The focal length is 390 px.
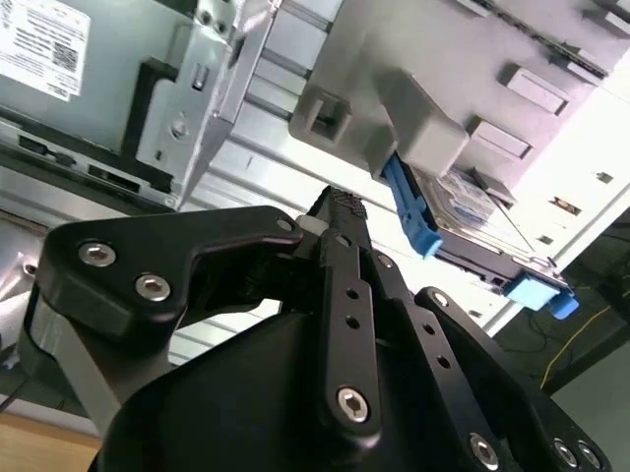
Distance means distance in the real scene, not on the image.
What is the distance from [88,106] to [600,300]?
1798mm

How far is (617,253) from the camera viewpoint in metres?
1.352

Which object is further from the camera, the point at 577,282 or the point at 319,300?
the point at 577,282

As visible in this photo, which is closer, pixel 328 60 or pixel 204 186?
pixel 328 60

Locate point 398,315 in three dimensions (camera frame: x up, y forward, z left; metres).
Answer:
(-0.020, 0.098, -0.021)

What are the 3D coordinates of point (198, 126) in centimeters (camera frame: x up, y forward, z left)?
(5.0, 18.0, 5.3)

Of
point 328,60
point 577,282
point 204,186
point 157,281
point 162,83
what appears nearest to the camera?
point 157,281

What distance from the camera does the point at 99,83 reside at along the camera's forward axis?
0.182 meters

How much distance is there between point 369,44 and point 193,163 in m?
0.195

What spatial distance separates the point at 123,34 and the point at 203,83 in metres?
0.043

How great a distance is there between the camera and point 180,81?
169 mm

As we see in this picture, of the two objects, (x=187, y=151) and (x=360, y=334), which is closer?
(x=360, y=334)

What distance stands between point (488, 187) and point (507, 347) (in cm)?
154.9

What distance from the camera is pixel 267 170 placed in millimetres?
378

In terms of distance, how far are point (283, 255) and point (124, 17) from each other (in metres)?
0.138

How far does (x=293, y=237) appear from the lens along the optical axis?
0.358ft

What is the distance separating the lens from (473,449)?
0.064 m

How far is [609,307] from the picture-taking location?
1490 millimetres

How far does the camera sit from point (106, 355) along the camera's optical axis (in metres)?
0.066

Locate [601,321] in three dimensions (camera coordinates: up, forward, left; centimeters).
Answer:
(-34.7, 154.0, -115.2)

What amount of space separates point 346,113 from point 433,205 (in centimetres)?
10.8

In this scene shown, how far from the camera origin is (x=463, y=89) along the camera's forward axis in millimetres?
324

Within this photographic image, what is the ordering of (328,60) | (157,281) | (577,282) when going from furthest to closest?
(577,282) > (328,60) > (157,281)
